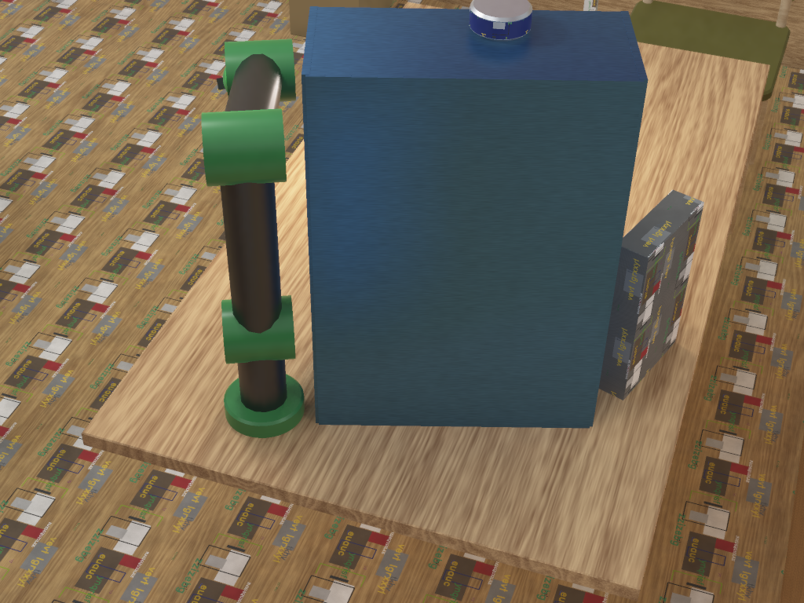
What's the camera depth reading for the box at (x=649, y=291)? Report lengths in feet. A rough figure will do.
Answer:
The z-distance from the camera to the box at (x=649, y=291) is 6 ft.
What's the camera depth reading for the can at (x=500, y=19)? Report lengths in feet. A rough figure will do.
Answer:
The z-distance from the camera to the can at (x=500, y=19) is 6 ft.
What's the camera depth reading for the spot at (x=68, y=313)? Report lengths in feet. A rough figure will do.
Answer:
The z-distance from the camera to the spot at (x=68, y=313) is 11 ft.
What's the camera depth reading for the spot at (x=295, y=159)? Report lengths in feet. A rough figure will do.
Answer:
The z-distance from the camera to the spot at (x=295, y=159) is 9 ft.
